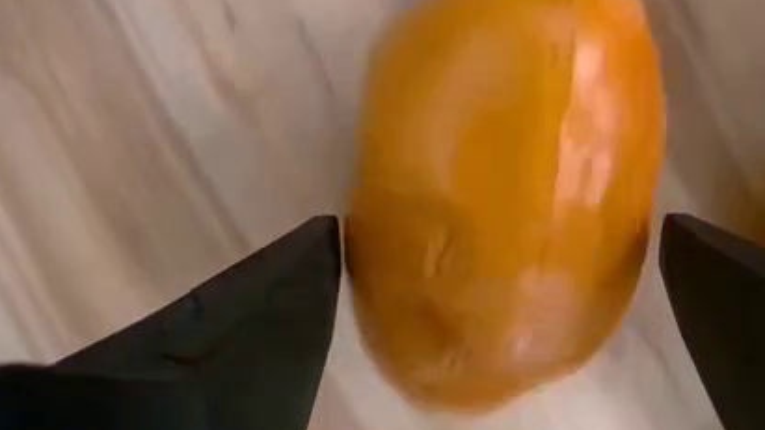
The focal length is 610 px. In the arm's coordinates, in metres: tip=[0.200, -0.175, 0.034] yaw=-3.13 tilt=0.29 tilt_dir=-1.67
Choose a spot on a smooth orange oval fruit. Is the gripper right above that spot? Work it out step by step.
Smooth orange oval fruit: pixel (503, 174)
Where the gripper would land: (511, 242)
Gap right in the image ≈ -0.004 m
Gap up in the image ≈ 0.015 m
Image right, in the arm's axes = (cos(yaw), sin(yaw)) = (cos(-3.13), sin(-3.13)) = (-1.000, -0.012)
Image up, in the arm's axes = (-sin(yaw), cos(yaw)) = (0.012, -1.000)
Move = gap right × image right + gap up × image up = -0.004 × (-1.000, -0.012) + 0.015 × (0.012, -1.000) = (0.004, -0.015) m
Goal = tip + move = (0.200, -0.175) + (0.004, -0.015) = (0.204, -0.190) m
Length of the move = √(0.004² + (-0.015)²) = 0.016 m
Lined up (within 0.02 m)? 0.016 < 0.02, so yes
